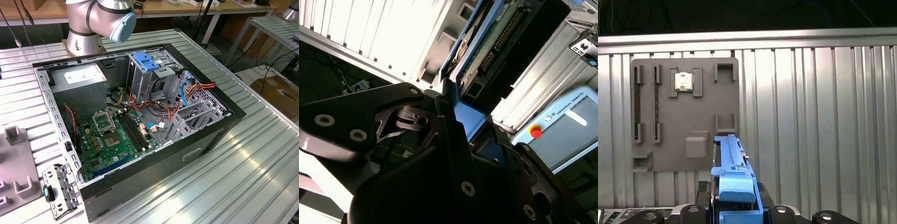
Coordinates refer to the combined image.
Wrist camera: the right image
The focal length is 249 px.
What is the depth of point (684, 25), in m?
1.335
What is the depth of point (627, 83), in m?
0.488
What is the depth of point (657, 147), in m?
0.476
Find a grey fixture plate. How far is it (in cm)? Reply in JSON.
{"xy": [662, 150], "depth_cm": 47.7}
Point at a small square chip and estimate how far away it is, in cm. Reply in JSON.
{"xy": [684, 81], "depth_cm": 46.8}
